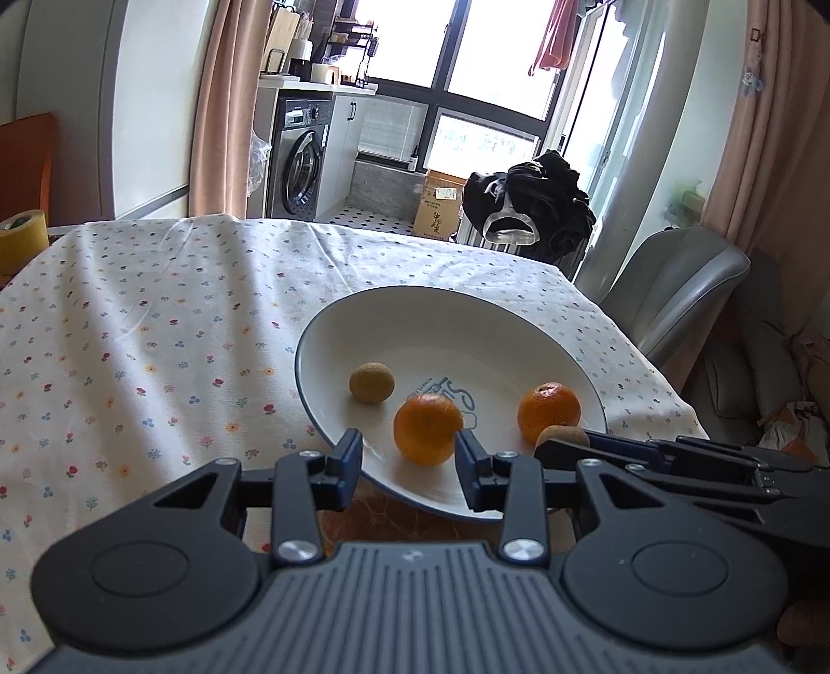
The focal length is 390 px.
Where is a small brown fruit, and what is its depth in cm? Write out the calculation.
Location: (371, 383)
Edges: (348, 383), (395, 383)
Size in pixels = 395 − 348 = 47 px
True size ≈ 2.9 cm
Depth = focal length × true size / size in pixels = 390 × 2.9 / 47 = 24.1 cm
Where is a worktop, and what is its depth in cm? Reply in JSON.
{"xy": [129, 337], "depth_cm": 23.7}
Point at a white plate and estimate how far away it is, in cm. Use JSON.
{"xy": [519, 321], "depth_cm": 31.7}
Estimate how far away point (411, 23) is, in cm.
206.0
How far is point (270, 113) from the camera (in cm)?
126.5
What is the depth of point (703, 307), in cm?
74.1
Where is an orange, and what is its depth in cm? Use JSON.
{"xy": [428, 427], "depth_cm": 20.3}
